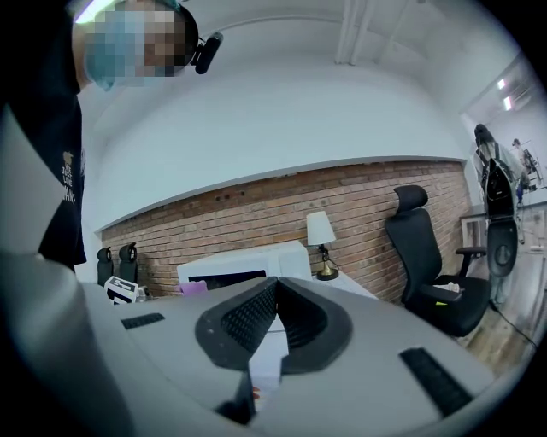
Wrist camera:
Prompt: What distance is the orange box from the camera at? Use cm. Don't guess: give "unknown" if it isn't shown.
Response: unknown

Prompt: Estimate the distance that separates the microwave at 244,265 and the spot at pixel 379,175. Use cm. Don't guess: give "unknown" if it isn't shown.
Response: roughly 112.4 centimetres

